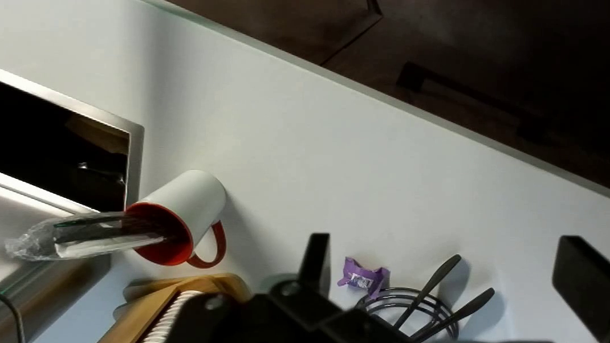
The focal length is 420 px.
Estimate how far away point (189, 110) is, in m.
0.53
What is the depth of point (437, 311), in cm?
61.2
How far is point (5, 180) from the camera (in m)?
0.64
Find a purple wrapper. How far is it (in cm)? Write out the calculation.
Pixel: (363, 278)
Opposite edges: (343, 271), (382, 284)
Size in pixels = √((382 - 343)² + (284 - 271)²) = 41 px
Actual size ≈ 6.0 cm
Depth = focal length · actual size / size in pixels = 420 · 6.0 / 41 = 61.5 cm
